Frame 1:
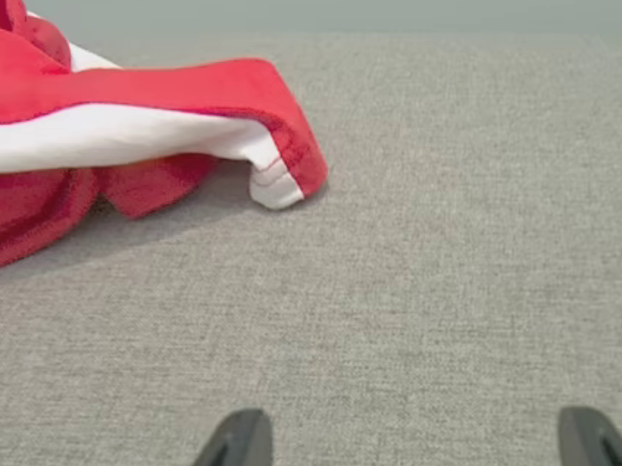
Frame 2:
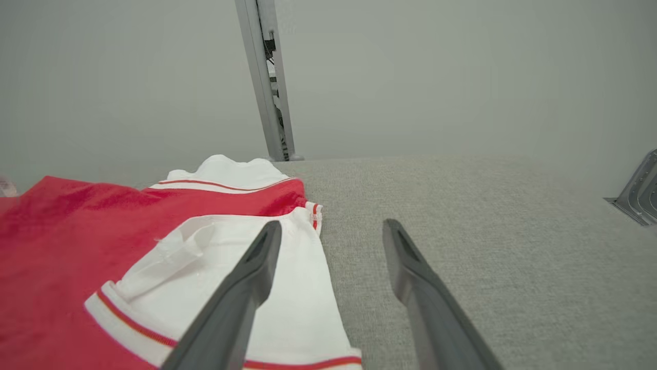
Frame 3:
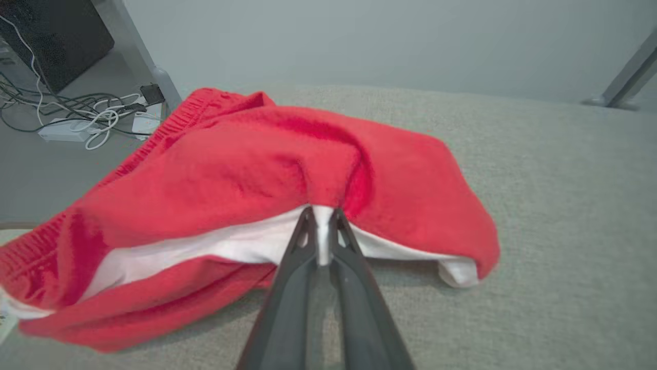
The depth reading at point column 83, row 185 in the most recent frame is 70.0 centimeters.
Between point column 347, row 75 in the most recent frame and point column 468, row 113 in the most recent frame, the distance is 34.7 centimeters.
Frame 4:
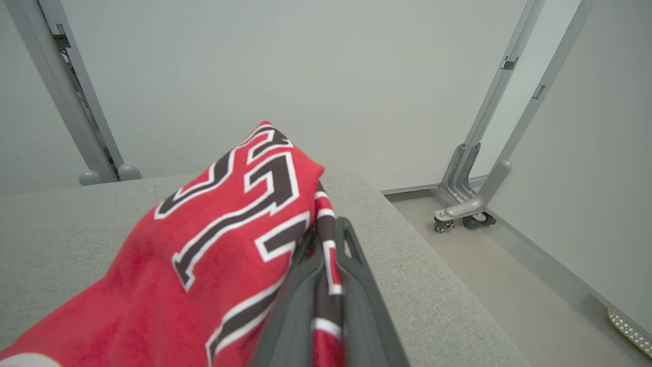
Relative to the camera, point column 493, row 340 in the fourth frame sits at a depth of 19.0 centimeters.
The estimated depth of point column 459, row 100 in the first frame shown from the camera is 30.7 centimeters.
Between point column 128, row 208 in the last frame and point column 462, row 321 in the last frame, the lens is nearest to point column 462, row 321 in the last frame.
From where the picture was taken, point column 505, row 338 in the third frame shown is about 11.0 centimeters away.
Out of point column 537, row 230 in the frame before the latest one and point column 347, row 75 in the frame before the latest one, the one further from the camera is point column 347, row 75 in the frame before the latest one.
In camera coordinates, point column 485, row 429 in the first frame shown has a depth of 15.8 centimeters.
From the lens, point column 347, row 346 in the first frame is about 18.6 centimeters away.
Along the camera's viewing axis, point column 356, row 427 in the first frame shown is 16.5 centimeters out.
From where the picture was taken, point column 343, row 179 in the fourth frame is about 35.2 centimeters away.
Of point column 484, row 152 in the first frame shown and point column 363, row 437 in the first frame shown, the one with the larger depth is point column 484, row 152 in the first frame shown.
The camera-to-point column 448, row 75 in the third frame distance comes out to 47.8 centimeters.
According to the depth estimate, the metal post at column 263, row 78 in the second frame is 53.8 centimeters from the camera.
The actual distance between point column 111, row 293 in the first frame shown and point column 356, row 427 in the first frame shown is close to 9.0 centimeters.
